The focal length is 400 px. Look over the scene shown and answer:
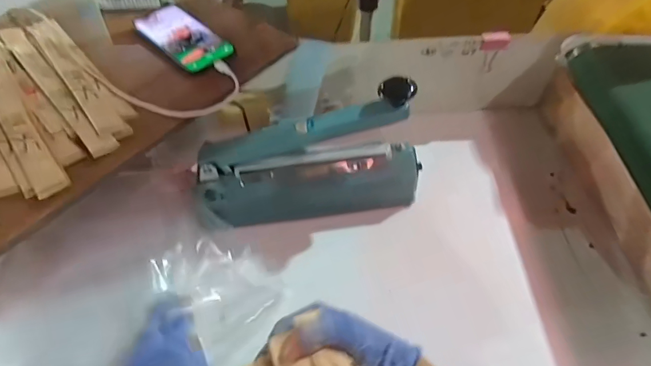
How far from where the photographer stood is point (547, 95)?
699 millimetres

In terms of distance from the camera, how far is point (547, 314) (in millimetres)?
514

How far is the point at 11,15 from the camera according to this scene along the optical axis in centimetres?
66.5

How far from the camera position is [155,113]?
1.643ft

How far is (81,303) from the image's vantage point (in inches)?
19.14

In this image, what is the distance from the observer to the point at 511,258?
1.800ft

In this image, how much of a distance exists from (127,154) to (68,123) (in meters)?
0.086

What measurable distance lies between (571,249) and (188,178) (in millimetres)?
540

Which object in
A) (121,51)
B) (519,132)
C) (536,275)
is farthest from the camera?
(519,132)

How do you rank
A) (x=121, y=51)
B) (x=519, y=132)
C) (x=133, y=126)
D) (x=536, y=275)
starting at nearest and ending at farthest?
(x=133, y=126), (x=536, y=275), (x=121, y=51), (x=519, y=132)

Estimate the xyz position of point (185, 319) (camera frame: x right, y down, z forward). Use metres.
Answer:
(-0.143, 0.139, 0.413)

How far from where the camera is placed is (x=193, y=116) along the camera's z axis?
50.7 cm

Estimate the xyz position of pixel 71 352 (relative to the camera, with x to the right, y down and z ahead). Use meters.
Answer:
(-0.287, 0.192, 0.458)

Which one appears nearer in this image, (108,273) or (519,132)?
(108,273)

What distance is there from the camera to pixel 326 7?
151.3 centimetres

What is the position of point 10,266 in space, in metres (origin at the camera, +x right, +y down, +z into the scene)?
(-0.380, 0.101, 0.489)

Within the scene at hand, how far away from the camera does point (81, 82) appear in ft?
1.733

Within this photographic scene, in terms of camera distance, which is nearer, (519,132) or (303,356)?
(303,356)

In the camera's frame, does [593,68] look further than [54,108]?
Yes

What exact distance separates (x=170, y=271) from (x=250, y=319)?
0.114 metres

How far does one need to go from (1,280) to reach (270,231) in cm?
31.9

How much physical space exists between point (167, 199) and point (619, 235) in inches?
24.68

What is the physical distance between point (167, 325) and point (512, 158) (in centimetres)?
57.4
